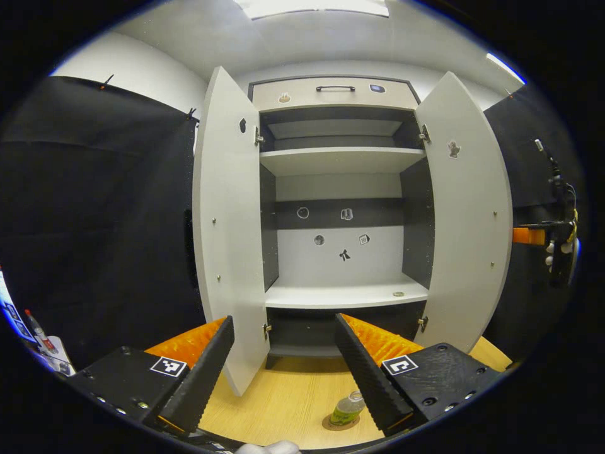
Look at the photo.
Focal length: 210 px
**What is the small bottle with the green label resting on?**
It is resting on the light wooden surface in front of the cabinet.

**So how far away from us is the cabinet at column 341, row 188 in this picture?**
71.1 cm.

**How far into the scene is point column 425, row 280, counting from the camera?**
50.5 cm.

**Determine whether point column 253, row 212 or point column 244, row 268 is closer to the camera.**
Point column 244, row 268.

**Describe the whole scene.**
A light-coloured cabinet with dark inner sides stands with both doors open, showing mostly empty shelves. Two black gripper fingers with orange parts reach in from the bottom, above a wooden surface. Black curtains or panels hang on both sides.

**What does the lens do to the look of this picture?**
It gives a wide fisheye view, with curved edges and dark corners around a rounded image.

